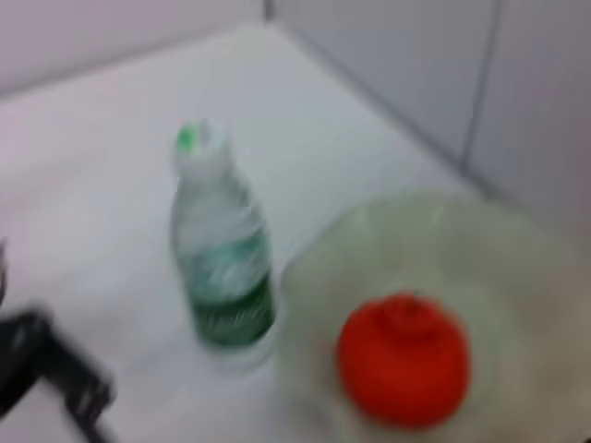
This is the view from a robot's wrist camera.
(1) How far does the camera sit from pixel (164, 291)?
Solution: 18.2 in
(2) Camera-to-pixel (392, 293) range?
Solution: 17.2 in
(3) What's the depth of pixel (145, 244) in this frame?
Solution: 19.7 in
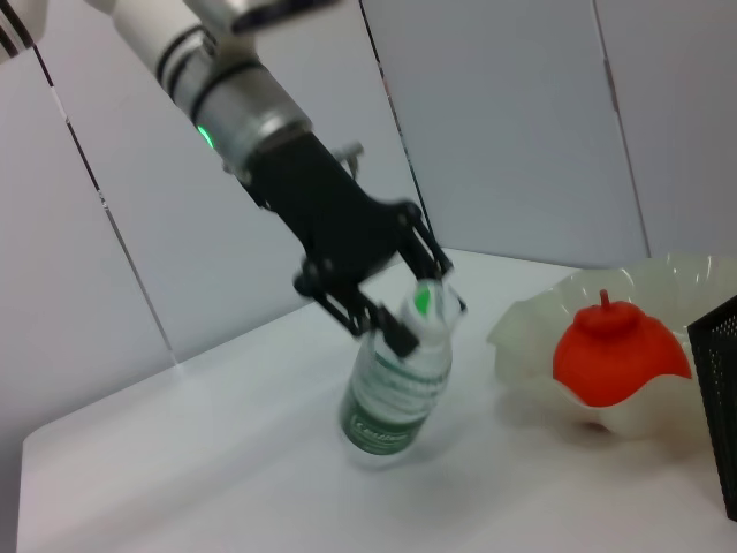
(4) How far does the camera sit from pixel (515, 535)?
Solution: 15.8 in
(5) Camera-to-pixel (584, 459) range?
Solution: 17.6 in
(6) What's the depth of pixel (704, 57) in this frame?
Solution: 20.9 in
